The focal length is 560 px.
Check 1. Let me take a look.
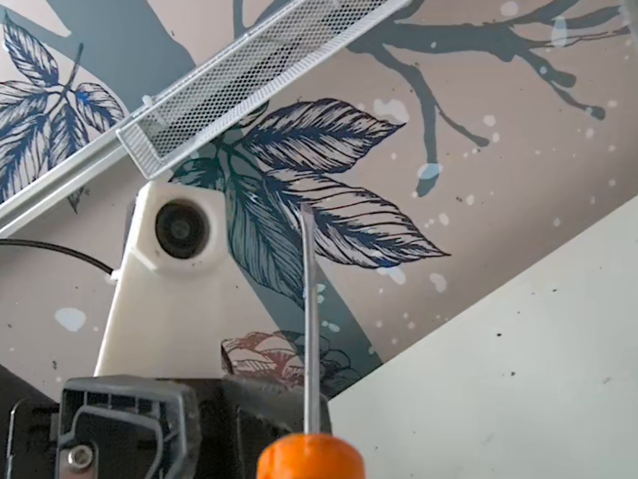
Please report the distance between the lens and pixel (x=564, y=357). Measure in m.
0.500
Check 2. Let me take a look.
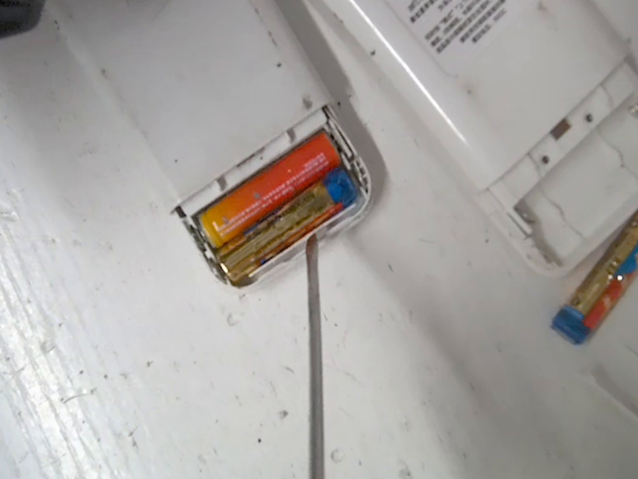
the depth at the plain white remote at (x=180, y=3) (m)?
0.152
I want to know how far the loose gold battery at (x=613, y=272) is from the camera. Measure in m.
0.158
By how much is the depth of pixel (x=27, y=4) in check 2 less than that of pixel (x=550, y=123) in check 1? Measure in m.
0.558
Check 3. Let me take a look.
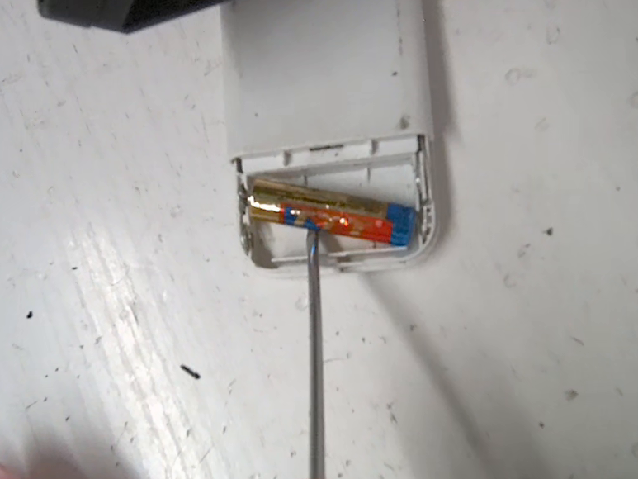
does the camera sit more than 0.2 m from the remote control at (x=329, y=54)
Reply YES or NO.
NO
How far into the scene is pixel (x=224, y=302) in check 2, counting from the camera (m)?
0.166
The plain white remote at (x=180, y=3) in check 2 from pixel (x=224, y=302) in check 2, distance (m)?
0.079
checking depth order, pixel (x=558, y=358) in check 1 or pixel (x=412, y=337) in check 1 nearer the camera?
pixel (x=558, y=358) in check 1
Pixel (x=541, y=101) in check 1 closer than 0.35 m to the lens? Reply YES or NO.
NO
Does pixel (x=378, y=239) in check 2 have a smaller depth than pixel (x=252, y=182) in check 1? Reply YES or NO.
YES
